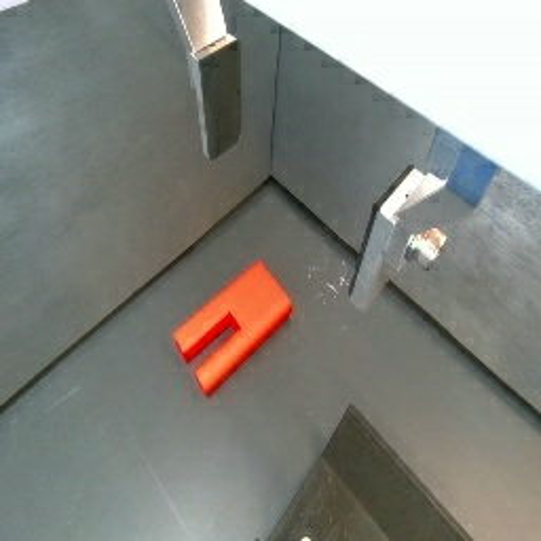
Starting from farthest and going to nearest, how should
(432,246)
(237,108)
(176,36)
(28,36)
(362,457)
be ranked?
(176,36)
(28,36)
(362,457)
(237,108)
(432,246)

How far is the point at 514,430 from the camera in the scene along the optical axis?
0.910ft

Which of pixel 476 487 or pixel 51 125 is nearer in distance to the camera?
pixel 476 487

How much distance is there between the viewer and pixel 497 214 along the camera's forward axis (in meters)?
0.292

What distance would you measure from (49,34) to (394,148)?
1.079 ft

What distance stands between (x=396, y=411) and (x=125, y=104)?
32.8 cm

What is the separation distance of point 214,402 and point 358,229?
0.197m

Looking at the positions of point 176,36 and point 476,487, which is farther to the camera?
point 176,36

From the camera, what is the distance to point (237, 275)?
1.148ft

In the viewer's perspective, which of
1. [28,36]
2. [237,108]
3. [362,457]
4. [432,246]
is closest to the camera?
[432,246]

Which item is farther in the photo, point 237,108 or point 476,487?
point 476,487

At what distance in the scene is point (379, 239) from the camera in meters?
0.115

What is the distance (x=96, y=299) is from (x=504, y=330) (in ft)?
1.214

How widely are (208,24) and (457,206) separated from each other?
0.115 m

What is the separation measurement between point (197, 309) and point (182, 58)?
0.198 meters

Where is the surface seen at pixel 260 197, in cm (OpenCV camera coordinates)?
(-0.4, -6.9, 40.4)

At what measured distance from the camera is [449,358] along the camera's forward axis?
0.307 meters

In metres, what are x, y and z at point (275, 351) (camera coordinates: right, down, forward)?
(0.011, 0.055, 0.310)

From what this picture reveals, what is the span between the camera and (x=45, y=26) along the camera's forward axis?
283 mm

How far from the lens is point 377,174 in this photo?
1.129 feet

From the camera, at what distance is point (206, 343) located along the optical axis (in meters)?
0.306

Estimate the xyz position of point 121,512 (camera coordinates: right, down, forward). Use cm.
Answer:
(-10.8, 13.6, 24.7)

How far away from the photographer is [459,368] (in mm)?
302
